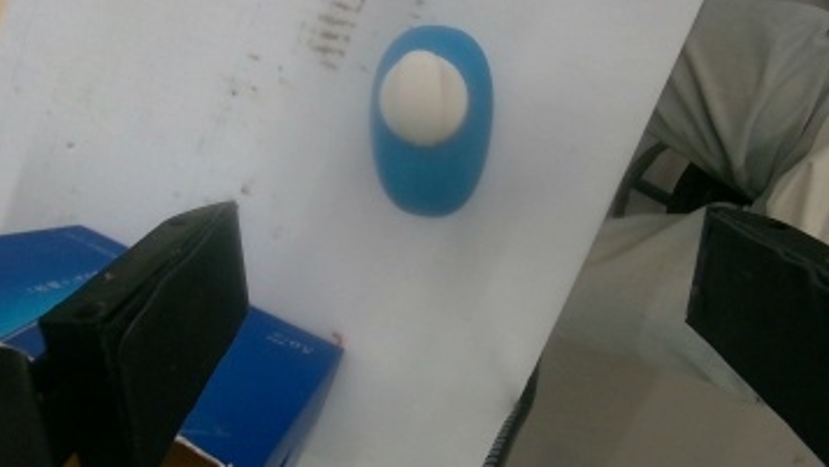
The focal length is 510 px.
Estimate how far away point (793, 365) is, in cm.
7.2
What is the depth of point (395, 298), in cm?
38.8
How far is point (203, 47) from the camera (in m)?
0.392
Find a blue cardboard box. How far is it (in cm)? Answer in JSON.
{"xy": [261, 372], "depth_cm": 32.7}
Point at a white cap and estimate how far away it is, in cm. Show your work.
Location: (430, 124)
Endpoints: (404, 140), (444, 59)
Apparent span = √((444 − 404)² + (140 − 59)²) = 90 px
Physical span ≈ 3.3 cm
Depth = focal length × physical span / apparent span = 510 × 3.3 / 90 = 18.7 cm
